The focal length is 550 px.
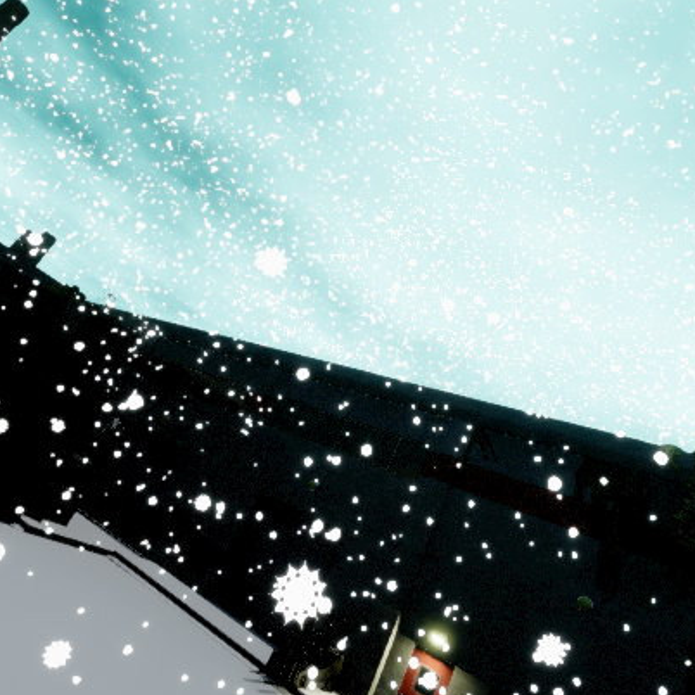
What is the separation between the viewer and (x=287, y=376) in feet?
93.2

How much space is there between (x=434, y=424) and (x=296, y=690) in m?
9.88

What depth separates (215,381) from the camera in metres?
31.3

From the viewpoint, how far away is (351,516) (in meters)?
22.6

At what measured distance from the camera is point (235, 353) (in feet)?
102

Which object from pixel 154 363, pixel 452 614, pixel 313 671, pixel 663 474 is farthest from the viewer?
pixel 154 363

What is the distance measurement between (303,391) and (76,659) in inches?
601

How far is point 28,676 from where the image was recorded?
11.4 meters

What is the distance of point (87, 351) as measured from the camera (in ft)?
89.0

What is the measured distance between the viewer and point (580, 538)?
17.8 meters

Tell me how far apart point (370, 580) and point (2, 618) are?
1144cm

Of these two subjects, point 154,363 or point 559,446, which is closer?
point 559,446

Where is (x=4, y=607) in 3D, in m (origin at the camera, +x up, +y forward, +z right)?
(-5.82, 14.08, -7.68)

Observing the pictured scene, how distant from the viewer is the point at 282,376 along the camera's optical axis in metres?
28.6

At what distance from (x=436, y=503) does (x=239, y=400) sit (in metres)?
12.8

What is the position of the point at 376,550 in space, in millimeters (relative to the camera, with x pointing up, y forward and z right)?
(-7424, 21323, 1183)

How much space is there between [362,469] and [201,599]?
8.00 meters

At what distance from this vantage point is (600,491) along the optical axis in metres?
18.1

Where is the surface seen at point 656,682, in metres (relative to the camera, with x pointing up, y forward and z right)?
(-8.95, 15.19, 8.37)

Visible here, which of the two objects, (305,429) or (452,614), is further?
(305,429)

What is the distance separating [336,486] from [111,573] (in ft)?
28.3

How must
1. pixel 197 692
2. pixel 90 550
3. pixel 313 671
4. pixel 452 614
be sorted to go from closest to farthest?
pixel 313 671 < pixel 197 692 < pixel 452 614 < pixel 90 550

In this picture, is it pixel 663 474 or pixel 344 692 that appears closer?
pixel 663 474
